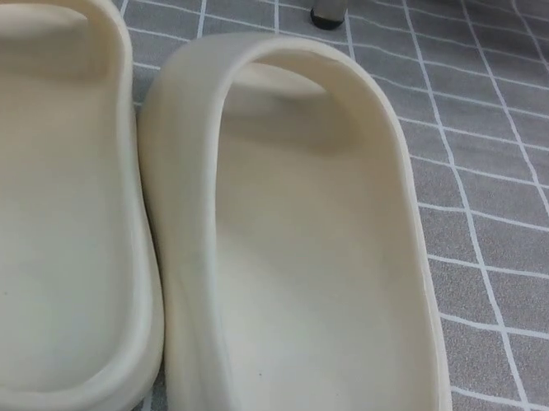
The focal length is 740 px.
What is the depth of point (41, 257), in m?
0.27
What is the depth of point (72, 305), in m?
0.25
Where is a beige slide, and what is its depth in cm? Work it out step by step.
Location: (300, 273)
Endpoints: (165, 308), (431, 279)
Apparent span = √((431 − 165)² + (308 − 279)²) = 268 px
Physical span ≈ 9.6 cm
Depth = focal length × physical span / apparent span = 740 × 9.6 / 268 = 26.5 cm
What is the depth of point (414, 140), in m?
0.41
